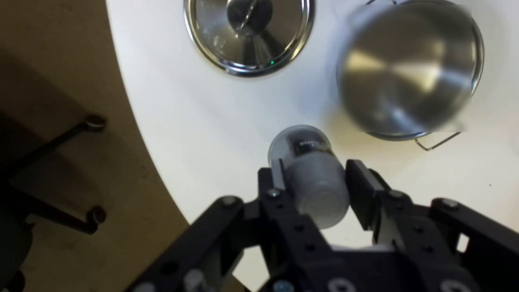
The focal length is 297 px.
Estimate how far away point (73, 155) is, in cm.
123.4
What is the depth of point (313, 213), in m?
0.158
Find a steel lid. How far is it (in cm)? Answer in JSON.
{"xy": [249, 45], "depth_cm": 24.5}
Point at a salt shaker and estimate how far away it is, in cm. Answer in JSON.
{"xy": [324, 190], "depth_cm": 15.4}
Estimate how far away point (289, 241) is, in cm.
9.2
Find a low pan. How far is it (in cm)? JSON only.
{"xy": [405, 69], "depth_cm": 23.9}
